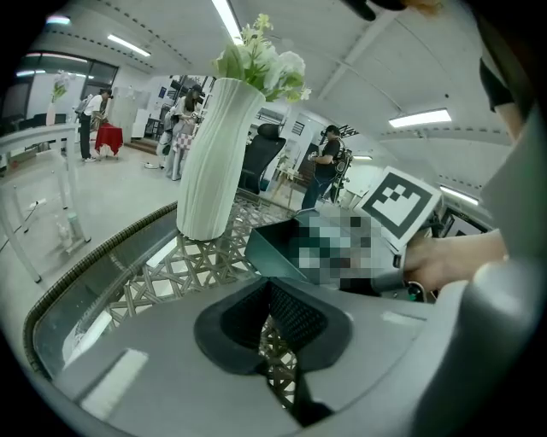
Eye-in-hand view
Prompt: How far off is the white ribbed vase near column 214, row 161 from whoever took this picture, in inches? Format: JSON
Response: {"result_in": 5.9}

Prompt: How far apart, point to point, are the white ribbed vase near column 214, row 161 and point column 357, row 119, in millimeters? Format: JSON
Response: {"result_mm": 4197}

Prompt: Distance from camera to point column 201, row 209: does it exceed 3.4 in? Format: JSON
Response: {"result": true}

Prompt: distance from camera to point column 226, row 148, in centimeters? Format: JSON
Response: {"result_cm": 14.9}

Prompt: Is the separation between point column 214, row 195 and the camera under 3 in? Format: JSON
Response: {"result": false}

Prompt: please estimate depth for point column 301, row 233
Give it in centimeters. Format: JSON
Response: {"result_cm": 26.7}

